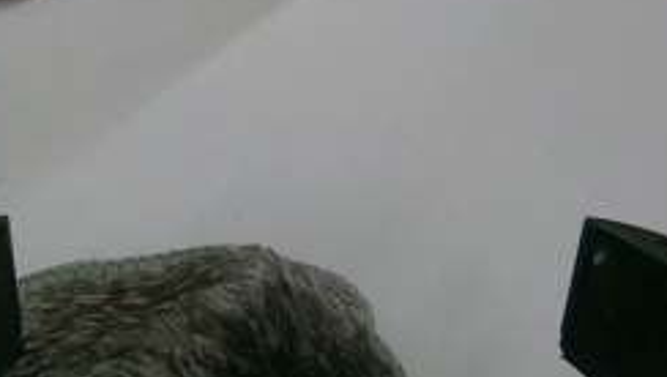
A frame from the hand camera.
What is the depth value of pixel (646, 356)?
90 millimeters
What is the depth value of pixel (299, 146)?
207 millimeters
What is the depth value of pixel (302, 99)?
223 millimeters
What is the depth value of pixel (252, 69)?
231 millimeters
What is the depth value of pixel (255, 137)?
207 millimeters
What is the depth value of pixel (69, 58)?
223 millimeters
